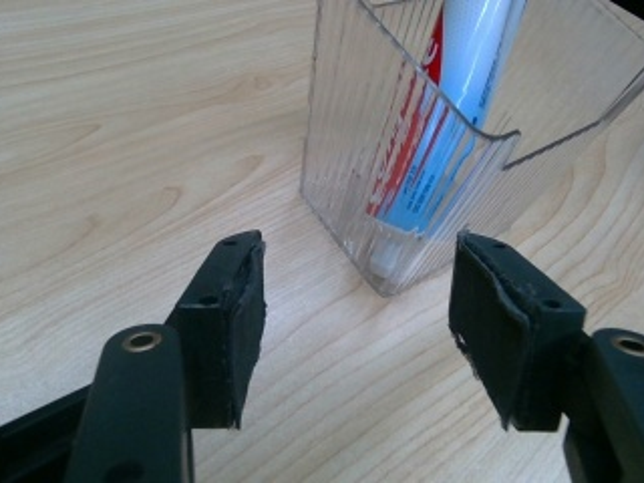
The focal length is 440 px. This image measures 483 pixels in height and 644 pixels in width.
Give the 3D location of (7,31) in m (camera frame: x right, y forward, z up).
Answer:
(-0.200, 0.272, 0.133)

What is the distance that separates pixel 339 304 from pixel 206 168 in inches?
4.12

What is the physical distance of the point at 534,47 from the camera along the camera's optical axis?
206 millimetres

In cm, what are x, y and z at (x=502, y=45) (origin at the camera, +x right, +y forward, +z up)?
(7.1, 17.3, 7.8)

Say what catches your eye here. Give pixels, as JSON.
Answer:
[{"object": "clear holder", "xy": [451, 151]}]

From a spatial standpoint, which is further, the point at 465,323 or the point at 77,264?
the point at 77,264

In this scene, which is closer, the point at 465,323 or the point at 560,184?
the point at 465,323

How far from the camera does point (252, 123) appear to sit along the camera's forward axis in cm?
26.3

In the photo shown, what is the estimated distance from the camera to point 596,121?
0.565 feet

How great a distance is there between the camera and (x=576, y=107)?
19.6 cm

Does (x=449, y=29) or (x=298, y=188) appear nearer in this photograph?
(x=449, y=29)

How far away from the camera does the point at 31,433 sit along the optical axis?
0.06 meters

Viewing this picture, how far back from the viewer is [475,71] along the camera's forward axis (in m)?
0.17

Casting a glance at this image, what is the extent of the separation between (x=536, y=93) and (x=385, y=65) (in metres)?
0.11

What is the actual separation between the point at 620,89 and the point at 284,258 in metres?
0.16

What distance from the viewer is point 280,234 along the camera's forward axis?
0.22 meters

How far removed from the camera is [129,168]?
228 millimetres
